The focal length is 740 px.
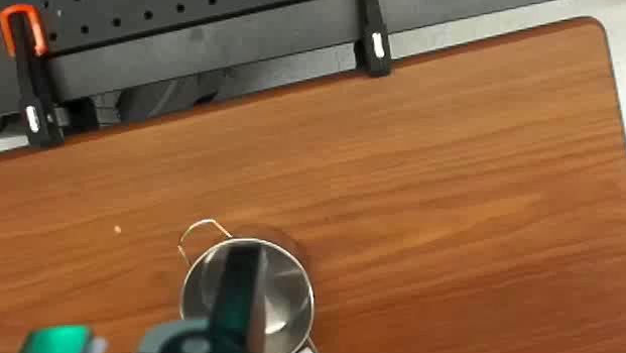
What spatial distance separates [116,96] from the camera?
2.009ft

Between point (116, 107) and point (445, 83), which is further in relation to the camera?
point (116, 107)

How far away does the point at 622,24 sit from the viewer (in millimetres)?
1334

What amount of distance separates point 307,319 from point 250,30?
0.230 metres

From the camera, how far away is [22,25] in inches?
22.51

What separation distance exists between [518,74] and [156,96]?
0.294 meters

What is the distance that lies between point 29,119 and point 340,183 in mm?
238

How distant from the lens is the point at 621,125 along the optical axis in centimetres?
56.1

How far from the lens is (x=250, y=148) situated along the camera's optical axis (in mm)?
575

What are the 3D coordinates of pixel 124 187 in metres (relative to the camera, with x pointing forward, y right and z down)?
(0.582, -0.147, 0.008)

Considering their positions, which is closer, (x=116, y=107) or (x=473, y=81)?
(x=473, y=81)

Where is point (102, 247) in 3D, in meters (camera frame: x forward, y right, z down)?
(0.587, -0.165, 0.056)

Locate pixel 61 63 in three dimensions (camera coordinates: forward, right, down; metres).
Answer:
(0.593, -0.198, -0.090)

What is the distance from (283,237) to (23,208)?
0.671ft

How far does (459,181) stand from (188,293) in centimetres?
22.3

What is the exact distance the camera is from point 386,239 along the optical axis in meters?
0.579

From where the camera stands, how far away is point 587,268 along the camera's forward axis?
22.62 inches

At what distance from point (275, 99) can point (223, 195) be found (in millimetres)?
85

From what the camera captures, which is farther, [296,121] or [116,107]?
[116,107]

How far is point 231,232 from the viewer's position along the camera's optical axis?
58.2cm

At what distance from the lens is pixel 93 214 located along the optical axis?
585mm
